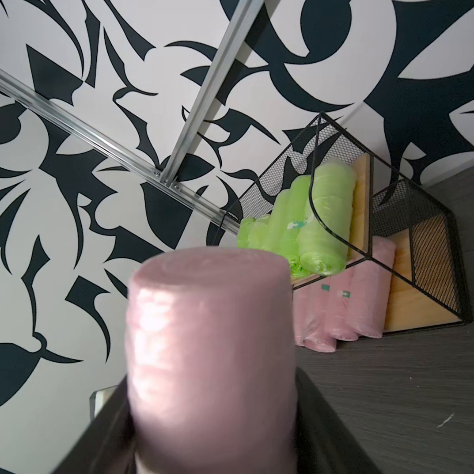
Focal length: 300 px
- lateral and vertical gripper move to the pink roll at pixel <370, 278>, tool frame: 22 centimeters to the right, then 19 centimeters down.
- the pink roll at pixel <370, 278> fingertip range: 42 centimeters.
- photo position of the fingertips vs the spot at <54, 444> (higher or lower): Higher.
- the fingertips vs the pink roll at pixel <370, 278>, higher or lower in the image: Lower.
